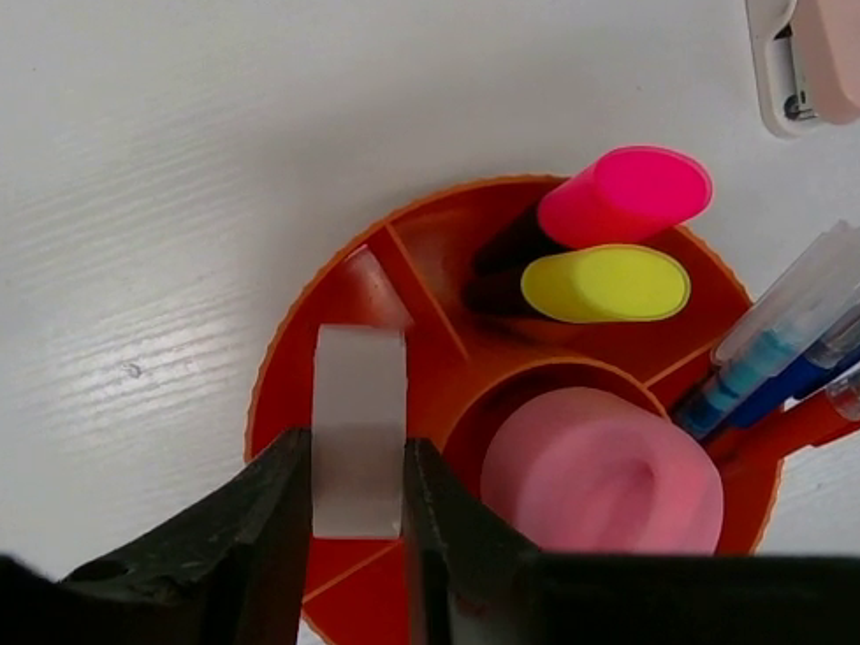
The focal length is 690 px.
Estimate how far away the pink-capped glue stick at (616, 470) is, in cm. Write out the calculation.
Real span ≈ 4.6 cm
Endpoints: (483, 466), (718, 474)
Span in the image = √((718 - 483)² + (474 - 466)²) = 235 px
Distance from the camera = focal length · real span / span in the image = 690 · 4.6 / 235 = 13.5 cm
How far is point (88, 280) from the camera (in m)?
0.257
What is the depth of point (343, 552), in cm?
18.6
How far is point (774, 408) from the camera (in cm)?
18.7
